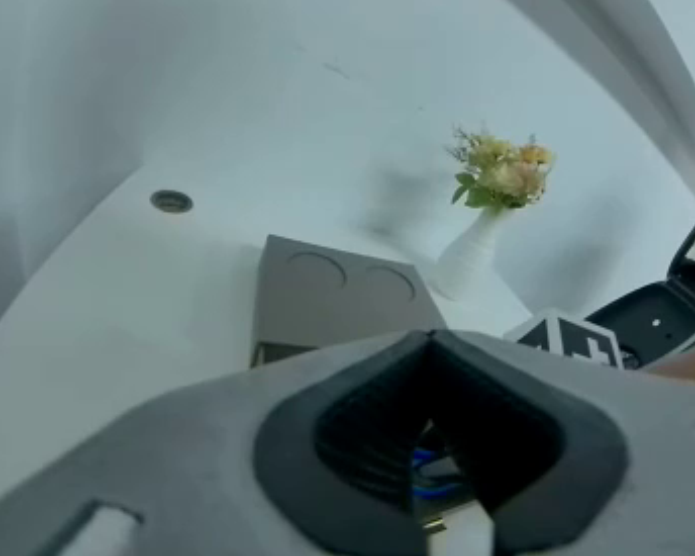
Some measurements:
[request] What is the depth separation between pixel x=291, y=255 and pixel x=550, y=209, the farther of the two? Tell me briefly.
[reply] by 30.8 cm
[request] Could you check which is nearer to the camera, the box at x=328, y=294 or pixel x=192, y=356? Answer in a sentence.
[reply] Pixel x=192, y=356 sits closer.
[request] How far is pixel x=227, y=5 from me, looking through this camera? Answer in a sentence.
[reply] I'd estimate 36.7 cm.
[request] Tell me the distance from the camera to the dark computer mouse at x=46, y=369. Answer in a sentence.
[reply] I can't spot any dark computer mouse.
